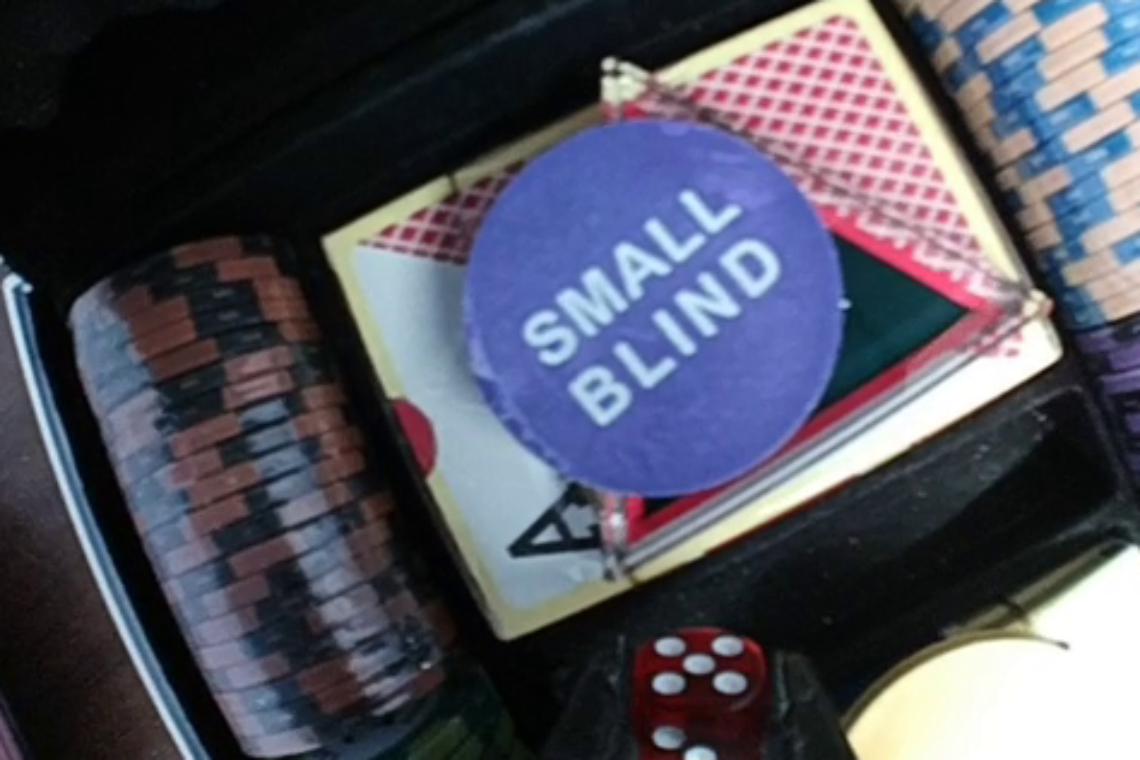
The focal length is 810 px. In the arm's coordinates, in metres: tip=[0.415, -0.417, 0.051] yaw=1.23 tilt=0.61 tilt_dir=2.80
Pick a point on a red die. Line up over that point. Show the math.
Red die: at (701, 679)
Going straight down, the gripper lands at: (700, 691)
Error right in the picture ≈ 0.000 m
Error up in the picture ≈ 0.006 m
Picture right, in the arm's axes = (cos(yaw), sin(yaw)) = (cos(1.23), sin(1.23)) = (0.334, 0.942)
Picture up, in the arm's axes = (-sin(yaw), cos(yaw)) = (-0.942, 0.334)
Move = error right × picture right + error up × picture up = 0.000 × (0.334, 0.942) + 0.006 × (-0.942, 0.334) = (-0.006, 0.002) m
New position = tip + move = (0.415, -0.417) + (-0.006, 0.002) = (0.409, -0.415) m
Length of the move = √((-0.006)² + 0.002²) = 0.006 m
Lined up before the move (within 0.02 m)? 0.006 < 0.02, so yes
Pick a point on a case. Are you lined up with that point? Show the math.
Case: at (395, 37)
Going straight down, the gripper lands at: (700, 691)
Error right in the picture ≈ -0.041 m
Error up in the picture ≈ 0.084 m
Picture right, in the arm's axes = (cos(yaw), sin(yaw)) = (cos(1.23), sin(1.23)) = (0.334, 0.942)
Picture up, in the arm's axes = (-sin(yaw), cos(yaw)) = (-0.942, 0.334)
Move = error right × picture right + error up × picture up = -0.041 × (0.334, 0.942) + 0.084 × (-0.942, 0.334) = (-0.093, -0.011) m
New position = tip + move = (0.415, -0.417) + (-0.093, -0.011) = (0.322, -0.428) m
Length of the move = √((-0.093)² + (-0.011)²) = 0.094 m
Lined up (within 0.02 m)? 0.094 ≥ 0.02, so no
